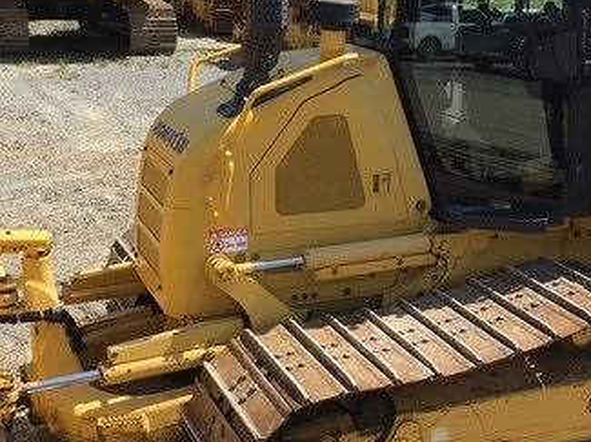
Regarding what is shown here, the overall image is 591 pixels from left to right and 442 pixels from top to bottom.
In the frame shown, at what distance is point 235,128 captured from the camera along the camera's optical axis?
14.5ft

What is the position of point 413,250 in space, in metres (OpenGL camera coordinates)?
(0.51, -0.13, -4.63)

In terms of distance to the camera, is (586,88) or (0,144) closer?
(586,88)

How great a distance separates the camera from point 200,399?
429 cm

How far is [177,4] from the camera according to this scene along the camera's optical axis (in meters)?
20.9

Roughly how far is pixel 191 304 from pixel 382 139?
1.07m

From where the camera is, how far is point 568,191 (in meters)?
4.61

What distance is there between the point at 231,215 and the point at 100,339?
3.32 feet

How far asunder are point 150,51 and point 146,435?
12.0 metres

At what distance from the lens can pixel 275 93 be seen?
14.7 ft

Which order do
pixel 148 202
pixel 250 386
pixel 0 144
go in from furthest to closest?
pixel 0 144, pixel 148 202, pixel 250 386

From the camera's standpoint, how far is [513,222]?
458cm

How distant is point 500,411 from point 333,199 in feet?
3.67

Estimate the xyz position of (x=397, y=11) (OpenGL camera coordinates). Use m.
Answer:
(0.44, 0.90, -4.61)

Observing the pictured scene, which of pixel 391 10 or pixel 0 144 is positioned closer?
pixel 391 10

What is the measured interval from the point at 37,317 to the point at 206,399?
0.92 metres

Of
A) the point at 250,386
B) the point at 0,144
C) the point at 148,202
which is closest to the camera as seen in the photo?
the point at 250,386

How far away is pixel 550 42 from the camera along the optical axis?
4409mm

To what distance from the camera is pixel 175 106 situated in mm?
5022

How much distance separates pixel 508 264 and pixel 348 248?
2.59 feet

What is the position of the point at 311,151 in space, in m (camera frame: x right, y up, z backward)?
(0.07, 0.29, -4.51)

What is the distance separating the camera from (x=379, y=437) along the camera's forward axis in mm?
4188
